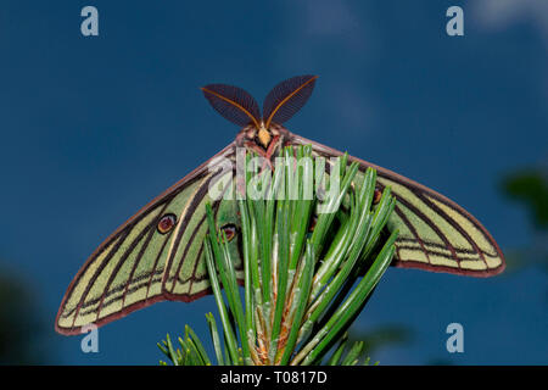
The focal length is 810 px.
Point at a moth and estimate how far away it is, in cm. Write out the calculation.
Pixel: (183, 222)
Edges: (77, 273), (460, 207)
Span in the image = sqrt((460 - 77)^2 + (273 - 207)^2) = 389 px
Actual span ≈ 6.4 cm
Distance = focal length * actual span / span in the image = 810 * 6.4 / 389 = 13.3 cm
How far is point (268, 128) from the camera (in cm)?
12.8
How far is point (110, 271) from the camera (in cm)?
13.7
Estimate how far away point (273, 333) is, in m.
0.102
